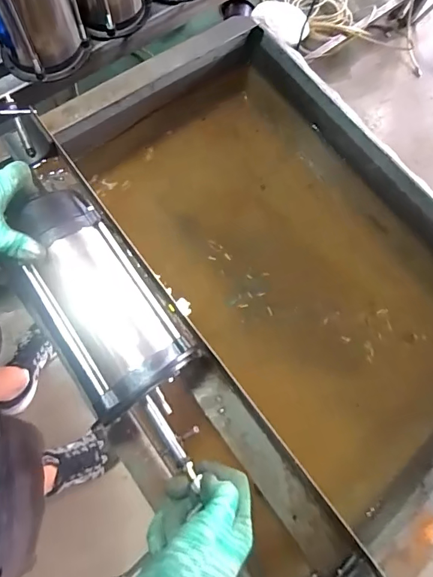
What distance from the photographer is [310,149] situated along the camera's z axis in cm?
80.4

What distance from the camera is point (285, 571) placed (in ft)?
2.196

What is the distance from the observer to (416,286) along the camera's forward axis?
0.802 m

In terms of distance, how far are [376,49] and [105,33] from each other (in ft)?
4.523

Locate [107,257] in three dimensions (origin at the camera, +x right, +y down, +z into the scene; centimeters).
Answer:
(-12.5, -3.9, 49.1)

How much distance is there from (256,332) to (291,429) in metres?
0.165

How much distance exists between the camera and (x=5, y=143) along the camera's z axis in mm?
602

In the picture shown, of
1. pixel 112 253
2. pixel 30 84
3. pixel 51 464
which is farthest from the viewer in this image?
pixel 51 464

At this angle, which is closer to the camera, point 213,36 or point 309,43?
point 213,36

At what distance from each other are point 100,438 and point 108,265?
0.863m

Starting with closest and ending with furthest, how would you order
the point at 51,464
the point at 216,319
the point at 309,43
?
1. the point at 216,319
2. the point at 51,464
3. the point at 309,43

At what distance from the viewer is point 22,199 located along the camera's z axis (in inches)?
18.31

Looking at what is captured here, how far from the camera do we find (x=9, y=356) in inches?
47.53

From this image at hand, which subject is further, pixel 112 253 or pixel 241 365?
pixel 241 365

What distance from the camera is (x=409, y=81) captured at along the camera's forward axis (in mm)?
1593

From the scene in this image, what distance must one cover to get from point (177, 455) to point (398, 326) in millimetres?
509

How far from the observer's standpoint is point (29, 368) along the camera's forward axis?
1188 millimetres

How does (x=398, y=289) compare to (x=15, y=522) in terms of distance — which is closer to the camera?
(x=15, y=522)

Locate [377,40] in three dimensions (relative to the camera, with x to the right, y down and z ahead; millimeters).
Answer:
(649, -996, 1582)

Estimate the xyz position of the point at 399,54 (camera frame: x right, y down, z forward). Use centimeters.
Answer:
(73.1, -93.6, 158.4)

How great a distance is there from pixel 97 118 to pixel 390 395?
67.6 centimetres

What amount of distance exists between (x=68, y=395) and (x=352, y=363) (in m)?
0.846

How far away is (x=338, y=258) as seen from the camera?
2.646ft
